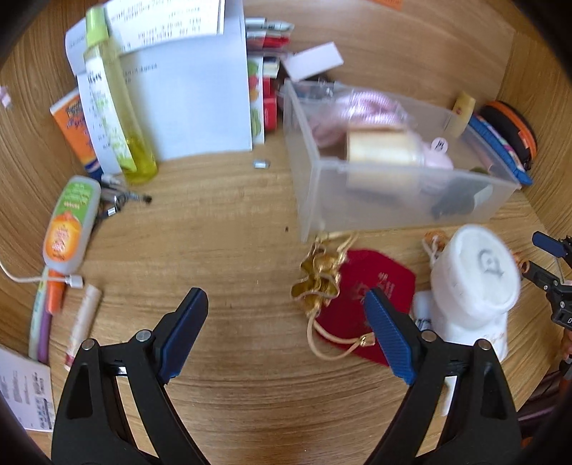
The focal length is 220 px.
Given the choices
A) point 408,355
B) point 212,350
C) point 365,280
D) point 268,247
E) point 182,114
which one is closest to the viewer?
point 408,355

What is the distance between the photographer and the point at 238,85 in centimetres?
17.9

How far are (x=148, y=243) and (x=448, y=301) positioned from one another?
0.748 feet

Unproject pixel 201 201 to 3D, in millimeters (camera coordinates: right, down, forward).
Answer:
(-80, -31, 196)

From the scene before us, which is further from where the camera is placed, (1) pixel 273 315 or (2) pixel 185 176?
(2) pixel 185 176

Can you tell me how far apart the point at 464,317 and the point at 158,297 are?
20.4 cm

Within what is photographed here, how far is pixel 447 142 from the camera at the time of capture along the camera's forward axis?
0.252 meters

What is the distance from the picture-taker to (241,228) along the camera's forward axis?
0.180 metres

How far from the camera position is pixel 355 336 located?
12.9cm

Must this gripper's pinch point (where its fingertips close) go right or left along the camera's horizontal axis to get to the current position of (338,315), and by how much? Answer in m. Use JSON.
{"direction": "right", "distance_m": 0.034}

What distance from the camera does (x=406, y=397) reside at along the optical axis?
44 mm

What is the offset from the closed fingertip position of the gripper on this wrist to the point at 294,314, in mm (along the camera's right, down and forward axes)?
(5, 19, 11)

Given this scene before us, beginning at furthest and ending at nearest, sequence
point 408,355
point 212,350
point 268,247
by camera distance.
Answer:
1. point 268,247
2. point 212,350
3. point 408,355

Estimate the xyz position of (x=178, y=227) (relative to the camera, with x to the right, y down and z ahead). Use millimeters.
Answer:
(-95, -6, 179)

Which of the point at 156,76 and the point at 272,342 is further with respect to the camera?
the point at 156,76

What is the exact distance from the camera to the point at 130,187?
8.10 inches

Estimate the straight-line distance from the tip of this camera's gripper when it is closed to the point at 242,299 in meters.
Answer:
0.036

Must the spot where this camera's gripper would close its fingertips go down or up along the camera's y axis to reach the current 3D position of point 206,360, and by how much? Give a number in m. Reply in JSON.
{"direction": "down", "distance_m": 0.047}

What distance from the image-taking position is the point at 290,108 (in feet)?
0.595

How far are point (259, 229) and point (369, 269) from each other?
0.092 metres

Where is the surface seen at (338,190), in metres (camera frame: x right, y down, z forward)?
(0.031, -0.027, 0.129)

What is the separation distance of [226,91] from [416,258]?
0.785 ft

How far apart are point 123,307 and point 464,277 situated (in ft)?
0.758

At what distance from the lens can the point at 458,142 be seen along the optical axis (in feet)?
0.752

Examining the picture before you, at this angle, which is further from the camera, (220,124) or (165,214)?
(220,124)

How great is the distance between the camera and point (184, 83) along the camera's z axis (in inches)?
6.53
